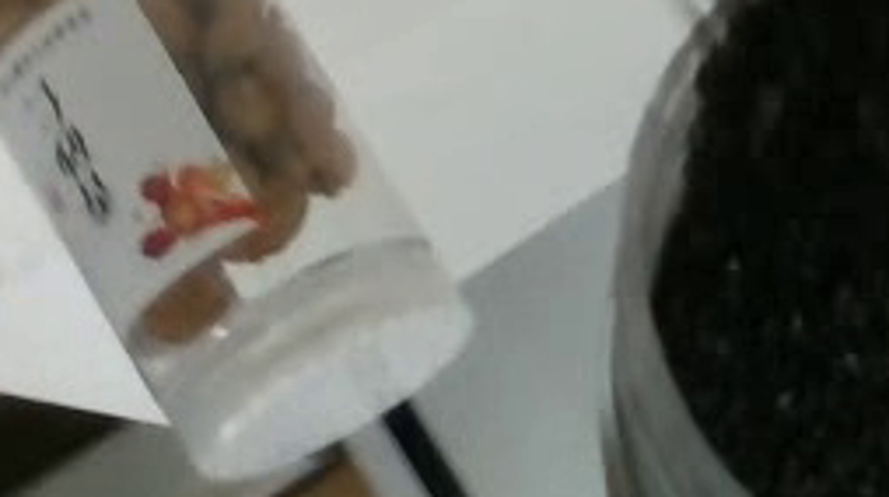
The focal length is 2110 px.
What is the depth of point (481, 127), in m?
0.702
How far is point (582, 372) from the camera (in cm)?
115.0
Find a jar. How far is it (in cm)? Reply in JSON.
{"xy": [250, 253], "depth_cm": 40.3}
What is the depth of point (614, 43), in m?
0.702
